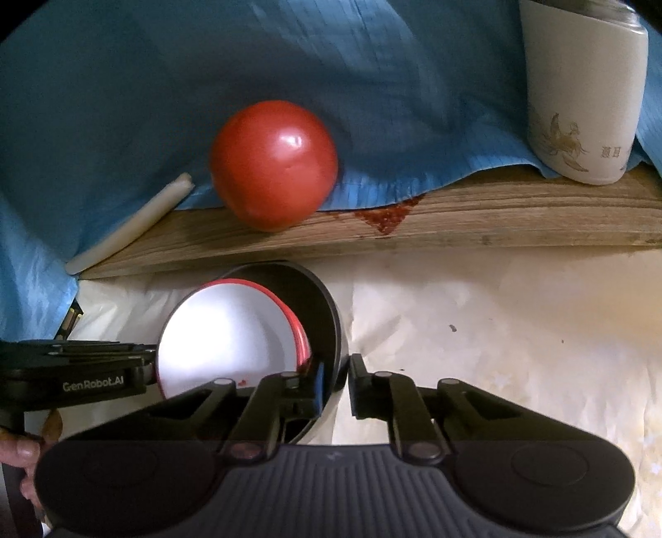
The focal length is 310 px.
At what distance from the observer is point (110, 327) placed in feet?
1.041

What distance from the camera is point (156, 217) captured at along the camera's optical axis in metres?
0.238

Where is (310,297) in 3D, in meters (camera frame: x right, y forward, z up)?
(-0.013, 0.154, -0.005)

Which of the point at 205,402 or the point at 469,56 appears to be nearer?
the point at 205,402

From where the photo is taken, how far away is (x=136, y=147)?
205mm

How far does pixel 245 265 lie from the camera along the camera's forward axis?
18.4cm

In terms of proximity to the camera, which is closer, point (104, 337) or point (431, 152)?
point (431, 152)

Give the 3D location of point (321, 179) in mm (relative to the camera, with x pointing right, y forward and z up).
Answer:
(-7, 149, 54)

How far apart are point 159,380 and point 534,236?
0.209 meters

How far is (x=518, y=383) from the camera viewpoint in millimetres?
146

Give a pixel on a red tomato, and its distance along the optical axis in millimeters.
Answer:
[273,166], 133 millimeters

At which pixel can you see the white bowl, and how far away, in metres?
(224, 335), 0.162 metres

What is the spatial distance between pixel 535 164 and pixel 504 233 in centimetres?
4.2

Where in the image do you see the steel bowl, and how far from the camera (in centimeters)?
[319, 298], 15.1 centimeters

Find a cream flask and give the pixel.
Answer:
(579, 95)

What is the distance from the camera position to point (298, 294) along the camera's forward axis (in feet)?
0.518

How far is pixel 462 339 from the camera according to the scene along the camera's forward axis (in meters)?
0.172

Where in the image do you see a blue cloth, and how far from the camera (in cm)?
(372, 83), 14.1 cm

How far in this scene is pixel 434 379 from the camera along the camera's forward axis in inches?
6.58

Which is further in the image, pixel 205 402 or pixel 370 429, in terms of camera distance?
pixel 370 429

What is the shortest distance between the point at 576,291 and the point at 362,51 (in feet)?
0.576

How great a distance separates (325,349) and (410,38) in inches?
6.47
